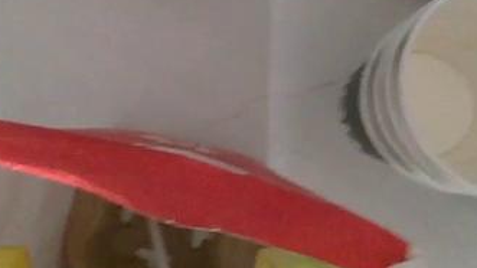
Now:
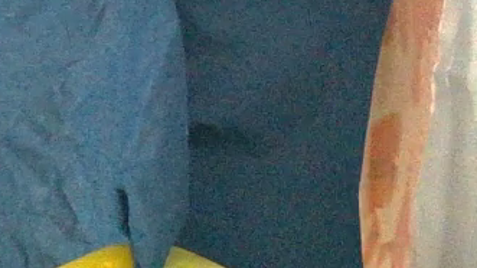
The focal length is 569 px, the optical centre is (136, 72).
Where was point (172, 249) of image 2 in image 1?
on the gripper
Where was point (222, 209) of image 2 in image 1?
out of view
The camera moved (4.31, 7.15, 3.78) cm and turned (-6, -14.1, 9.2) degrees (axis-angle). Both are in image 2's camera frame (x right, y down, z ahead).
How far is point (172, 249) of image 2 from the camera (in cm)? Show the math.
In image 1: it moves with the camera, so can't triangulate
Estimated depth ≈ 8.7 cm
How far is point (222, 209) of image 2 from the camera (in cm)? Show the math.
In image 1: out of view, so can't triangulate
Estimated depth ≈ 12.3 cm
